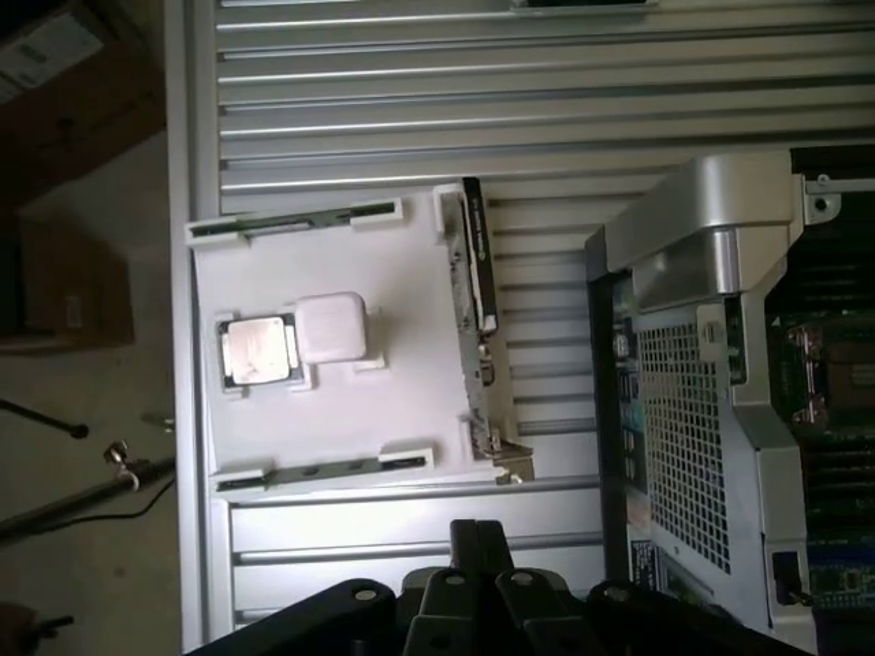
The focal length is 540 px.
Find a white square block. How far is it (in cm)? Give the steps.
Location: (330, 321)
Endpoints: (297, 331), (364, 325)
Apparent size = √((364 - 297)² + (331 - 325)²) = 67 px
Actual size ≈ 2.9 cm
Distance = focal length × actual size / apparent size = 540 × 2.9 / 67 = 23.4 cm
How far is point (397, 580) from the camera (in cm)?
37.2
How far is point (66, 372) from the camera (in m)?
1.25
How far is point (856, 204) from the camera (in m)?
0.22
